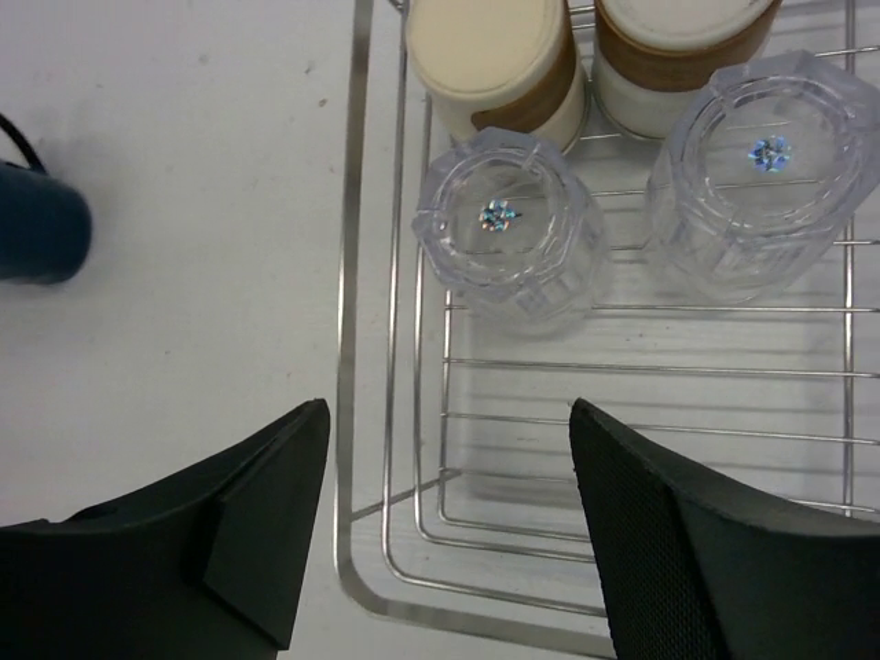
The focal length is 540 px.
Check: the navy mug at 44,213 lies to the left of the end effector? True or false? true
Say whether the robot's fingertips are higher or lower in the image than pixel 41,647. higher
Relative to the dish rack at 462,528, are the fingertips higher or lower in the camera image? higher
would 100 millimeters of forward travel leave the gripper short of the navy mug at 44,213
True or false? true
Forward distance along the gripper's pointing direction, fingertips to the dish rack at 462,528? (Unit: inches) 1.4
